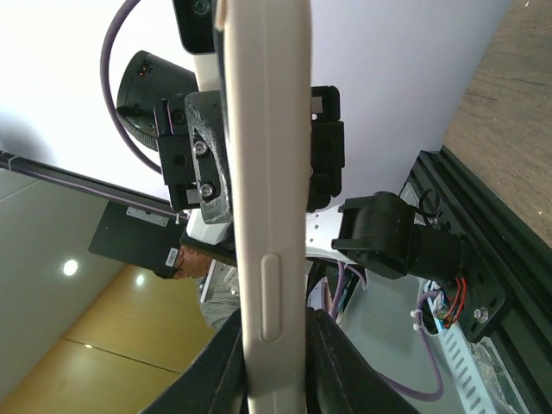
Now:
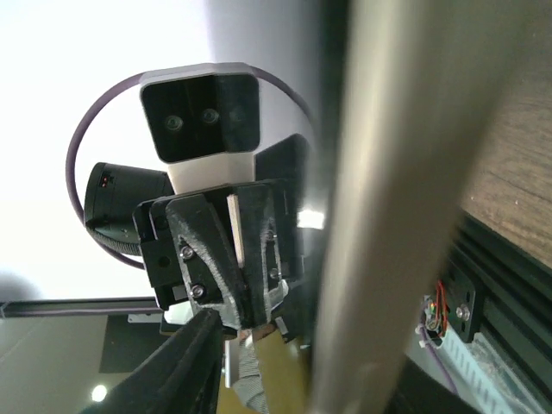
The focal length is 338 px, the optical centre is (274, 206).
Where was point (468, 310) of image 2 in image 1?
[488, 314]
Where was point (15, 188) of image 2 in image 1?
[52, 41]
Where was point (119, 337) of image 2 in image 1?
[114, 225]
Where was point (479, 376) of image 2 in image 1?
[471, 373]
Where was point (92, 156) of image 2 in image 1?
[142, 35]
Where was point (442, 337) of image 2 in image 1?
[444, 329]
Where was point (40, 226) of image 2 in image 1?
[68, 91]
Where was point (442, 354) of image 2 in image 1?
[433, 342]
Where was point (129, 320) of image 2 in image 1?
[128, 212]
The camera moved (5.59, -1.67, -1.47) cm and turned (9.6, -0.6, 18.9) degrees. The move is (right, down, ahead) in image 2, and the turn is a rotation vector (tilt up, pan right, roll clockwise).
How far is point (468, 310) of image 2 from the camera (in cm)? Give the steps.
In image 1: (488, 314)
Lens distortion: small
With the camera's turn undone = (488, 314) rotated by (-9.6, 0.6, -18.9) degrees = (539, 297)
Parallax in x = 539 - 468 = 71 px
Pixels from centre = 539 - 274 = 265 px
Depth = (focal length * move right - pixels from centre * move ahead) / parallax = (338 * 5.59 - 265 * (-1.47)) / 71 = (1889.42 - (-389.55)) / 71 = 2278.97 / 71 = 32.1 cm
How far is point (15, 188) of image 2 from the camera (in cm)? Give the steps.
In image 1: (52, 41)
Lens distortion: small
With the camera's turn undone = (52, 41) rotated by (-9.6, 0.6, -18.9) degrees = (37, 180)
Parallax in x = 37 - 15 = 22 px
Pixels from centre = 37 - 274 = -237 px
Depth = (focal length * move right - pixels from centre * move ahead) / parallax = (338 * 5.59 - (-237) * (-1.47)) / 22 = (1889.42 - 348.39) / 22 = 1541.03 / 22 = 70.0 cm
